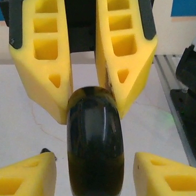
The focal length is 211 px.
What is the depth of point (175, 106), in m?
0.459
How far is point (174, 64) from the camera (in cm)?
62.7
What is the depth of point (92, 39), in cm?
15.3
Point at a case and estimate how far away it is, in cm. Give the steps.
Position in the image: (95, 155)
Endpoints: (67, 150), (123, 146)
Size in the image = sqrt((123 - 67)^2 + (150 - 146)^2) = 56 px
True size ≈ 2.0 cm
Distance from the camera = focal length * true size / size in the image = 211 * 2.0 / 56 = 7.5 cm
